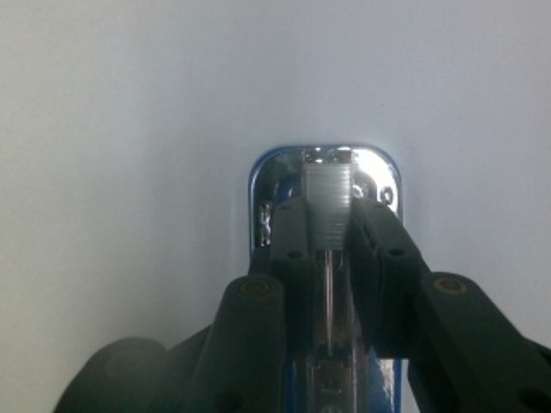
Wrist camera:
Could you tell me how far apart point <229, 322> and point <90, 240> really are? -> 11.7 cm
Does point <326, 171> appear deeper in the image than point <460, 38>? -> no
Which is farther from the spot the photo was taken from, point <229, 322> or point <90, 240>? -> point <90, 240>
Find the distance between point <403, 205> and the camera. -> 14.3 cm
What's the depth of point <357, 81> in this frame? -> 14.7 cm
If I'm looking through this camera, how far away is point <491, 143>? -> 14.0 cm
